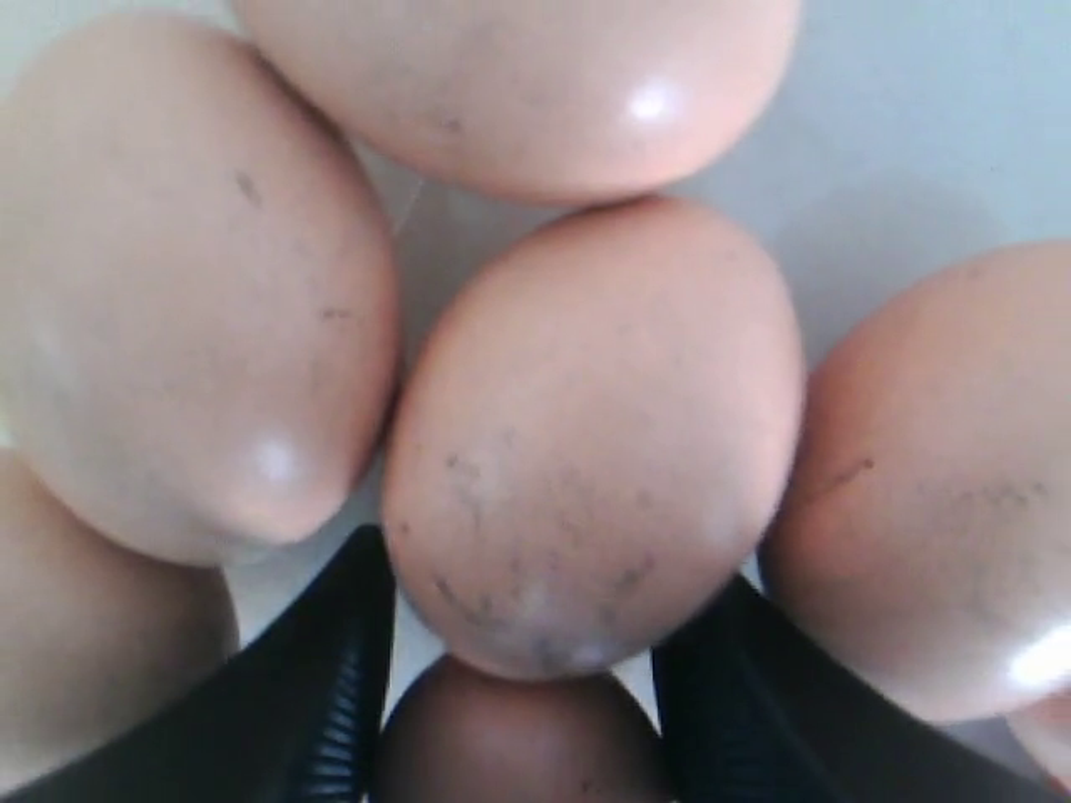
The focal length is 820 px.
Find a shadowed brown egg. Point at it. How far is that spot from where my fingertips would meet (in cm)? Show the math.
Where the fingertips would meet: at (529, 586), depth ≈ 12.0 cm
Shadowed brown egg: at (519, 743), depth ≈ 8.7 cm
Ahead = object depth − fingertip depth = 8.7 − 12.0 = -3.3 cm
Right of the fingertips ≈ -0.1 cm
Down from the fingertips ≈ 0.7 cm
Distance = √(ahead² + right² + down²) = √((-3.3)² + (-0.1)² + 0.7²) = 3.4 cm
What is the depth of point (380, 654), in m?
0.10
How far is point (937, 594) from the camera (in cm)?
8.1
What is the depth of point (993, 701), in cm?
8.6
